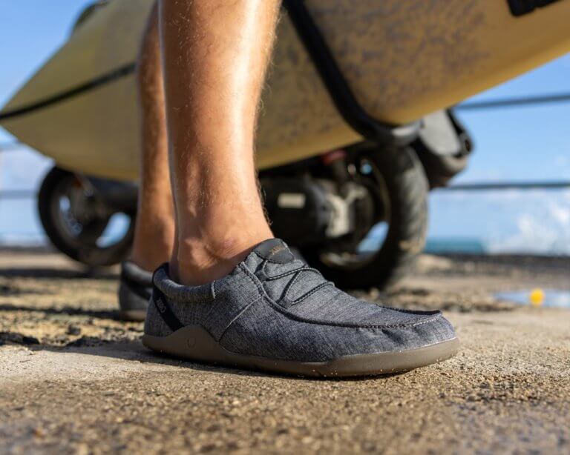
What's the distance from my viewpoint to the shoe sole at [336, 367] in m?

0.906 m

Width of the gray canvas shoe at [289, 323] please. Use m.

0.122 m

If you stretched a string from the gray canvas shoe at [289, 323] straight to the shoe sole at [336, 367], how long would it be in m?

0.064 m

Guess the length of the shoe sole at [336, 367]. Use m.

0.298 m

